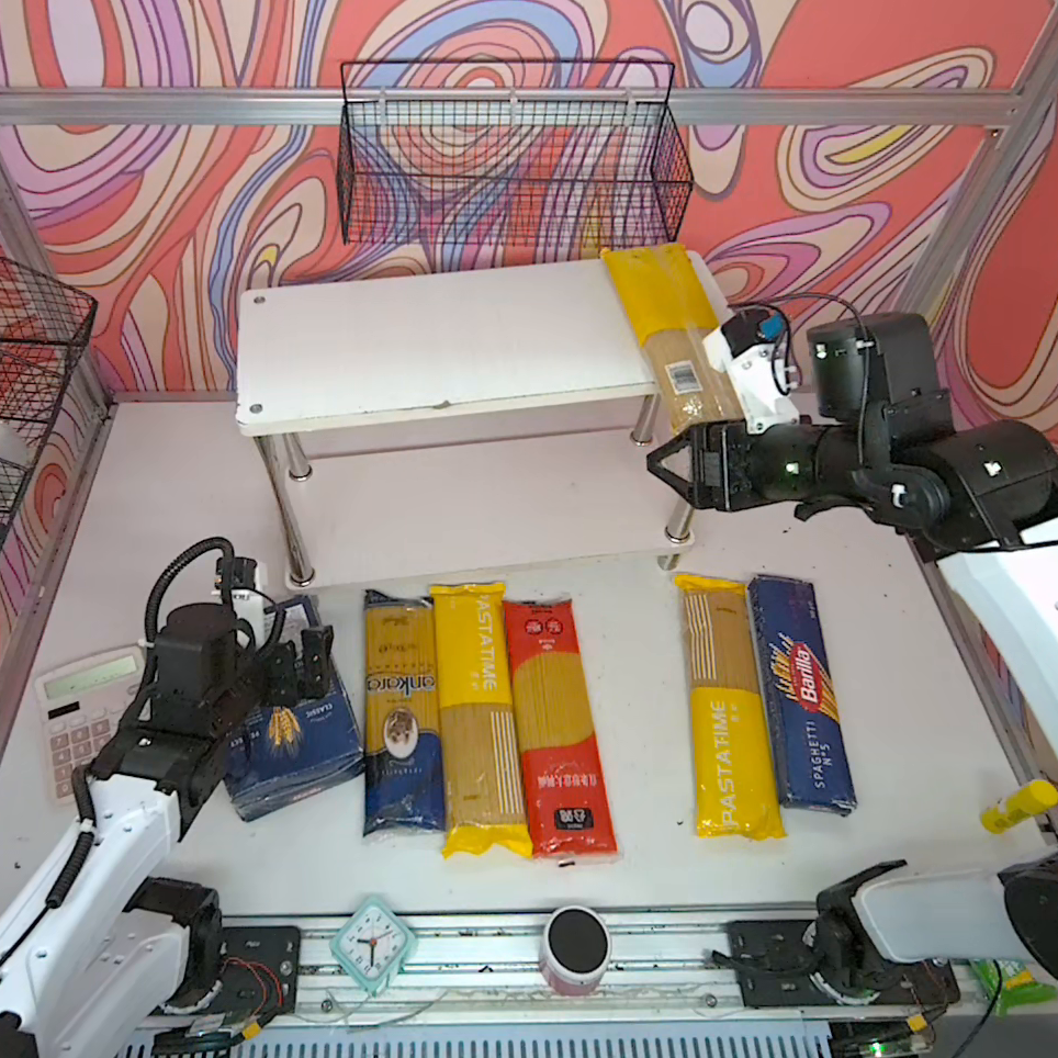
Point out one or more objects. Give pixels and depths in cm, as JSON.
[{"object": "small round speaker", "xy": [576, 938], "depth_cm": 72.1}, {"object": "red spaghetti pack", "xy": [570, 817], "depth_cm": 81.7}, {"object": "blue yellow Ankara spaghetti pack", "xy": [402, 752], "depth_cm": 86.0}, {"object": "dark blue pasta box", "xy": [297, 747], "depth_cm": 82.0}, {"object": "yellow Pastatime spaghetti pack", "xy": [482, 785], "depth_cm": 83.6}, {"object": "teal alarm clock", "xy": [372, 944], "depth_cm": 74.3}]
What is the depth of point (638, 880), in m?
0.821
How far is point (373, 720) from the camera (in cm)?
88.3
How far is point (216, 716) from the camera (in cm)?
67.0
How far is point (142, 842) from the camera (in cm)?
54.1
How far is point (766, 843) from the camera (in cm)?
82.6
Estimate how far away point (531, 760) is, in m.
0.862
